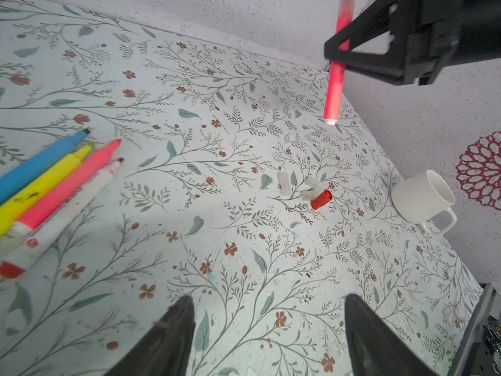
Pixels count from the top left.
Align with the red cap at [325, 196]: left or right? right
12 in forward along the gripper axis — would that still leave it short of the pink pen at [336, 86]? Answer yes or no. no
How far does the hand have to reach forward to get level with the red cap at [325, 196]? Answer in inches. 9.3 in
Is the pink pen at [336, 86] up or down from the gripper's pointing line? up
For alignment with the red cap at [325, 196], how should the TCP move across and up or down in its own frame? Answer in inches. right by 3.6 in, down by 3.2 in
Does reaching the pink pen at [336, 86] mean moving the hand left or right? right
